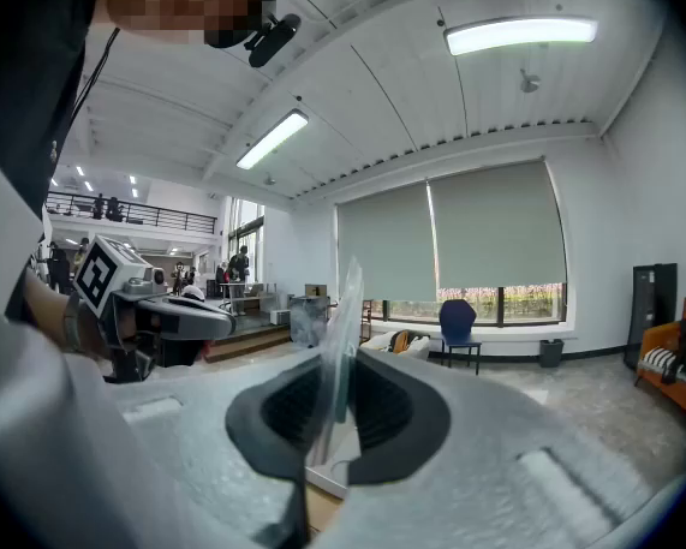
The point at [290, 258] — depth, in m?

4.083 m

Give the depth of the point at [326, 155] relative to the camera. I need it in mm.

2381 mm

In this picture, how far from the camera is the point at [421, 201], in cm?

253.8 cm

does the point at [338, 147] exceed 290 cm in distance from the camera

no

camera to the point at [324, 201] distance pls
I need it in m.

3.485 m

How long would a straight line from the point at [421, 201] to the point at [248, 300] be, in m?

4.307 m

